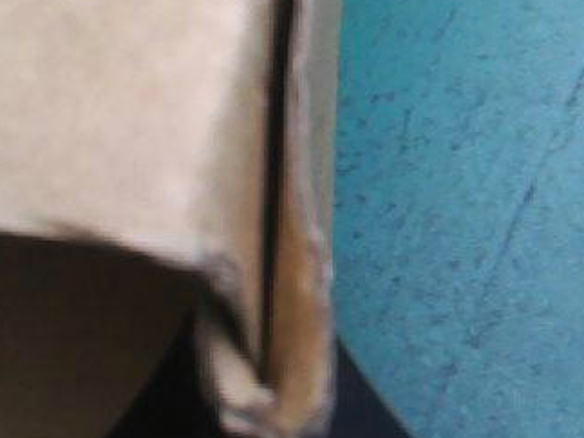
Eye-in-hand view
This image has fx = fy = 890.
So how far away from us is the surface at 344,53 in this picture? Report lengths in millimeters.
301 mm
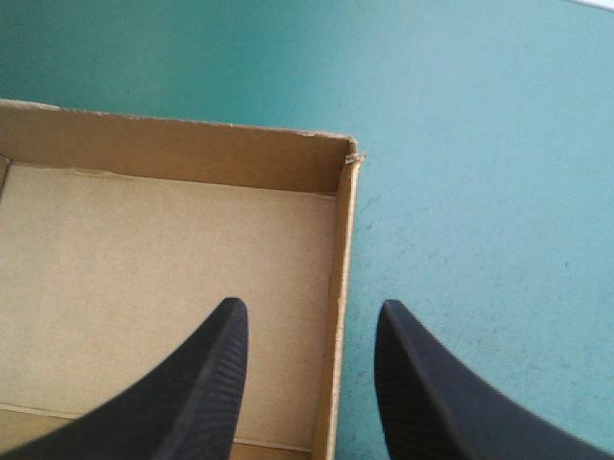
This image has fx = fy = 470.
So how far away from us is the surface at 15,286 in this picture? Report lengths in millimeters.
361 mm
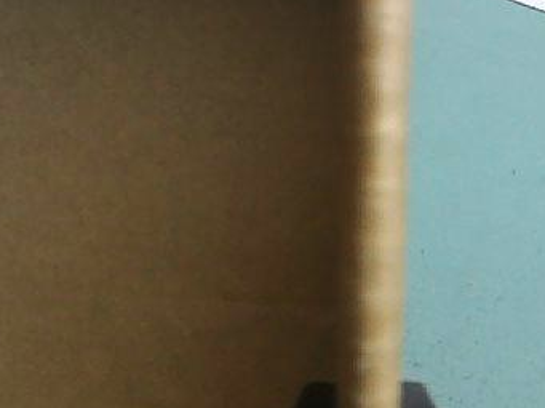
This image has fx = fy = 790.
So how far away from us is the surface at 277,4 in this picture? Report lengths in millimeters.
150 mm
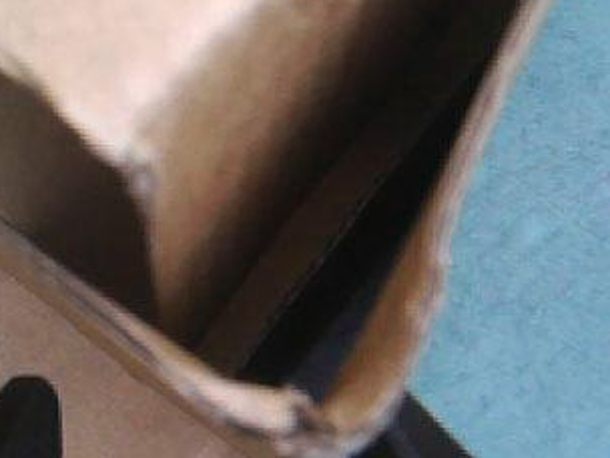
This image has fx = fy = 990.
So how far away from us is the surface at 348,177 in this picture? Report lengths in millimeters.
254 mm
